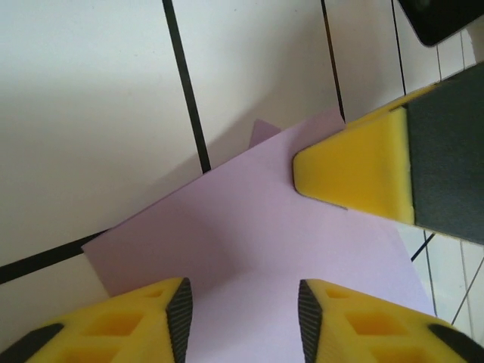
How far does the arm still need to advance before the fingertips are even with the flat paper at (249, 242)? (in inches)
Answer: about 1.2 inches
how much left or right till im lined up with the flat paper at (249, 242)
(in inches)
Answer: 0.1 inches to the right
